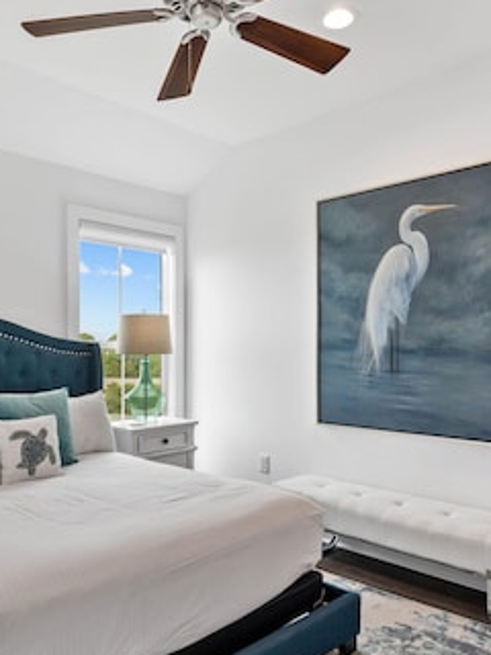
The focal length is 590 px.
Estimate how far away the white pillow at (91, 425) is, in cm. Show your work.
Edge pixels: (85, 394), (97, 453)
True size ≈ 36.0 cm
Apparent size = √((97 − 85)² + (453 − 394)²) = 60 px
Distance from the camera = focal length × true size ÷ apparent size = 590 × 36.0 ÷ 60 = 354.0 cm
